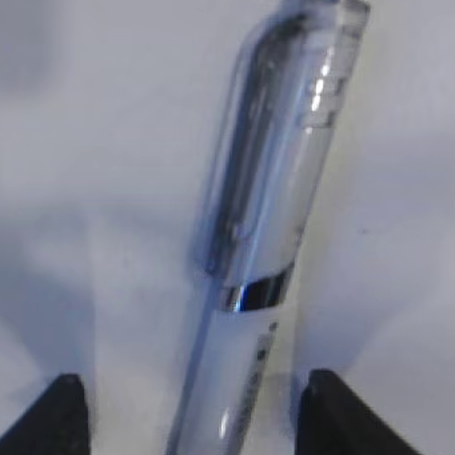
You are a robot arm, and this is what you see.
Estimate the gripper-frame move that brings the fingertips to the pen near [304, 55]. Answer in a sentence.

The displacement from the fingertips to the pen near [304, 55] in the end-effector frame is 18 millimetres right, 59 millimetres up and 4 millimetres forward.

